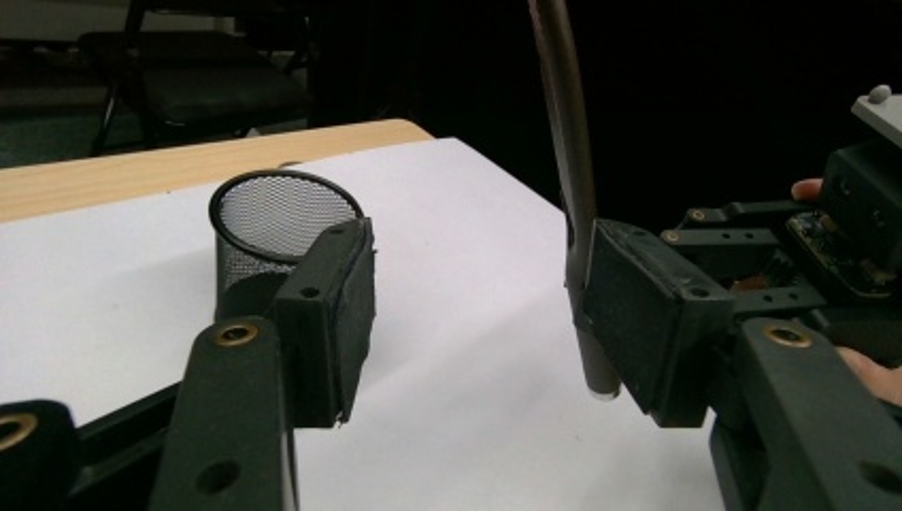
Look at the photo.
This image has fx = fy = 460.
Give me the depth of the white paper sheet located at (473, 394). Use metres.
It's roughly 0.342 meters from the lens.
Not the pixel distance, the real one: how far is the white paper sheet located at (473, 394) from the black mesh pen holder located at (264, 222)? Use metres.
My estimate is 0.193 meters.
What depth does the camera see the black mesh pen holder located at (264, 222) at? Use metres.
The depth is 0.316 meters.
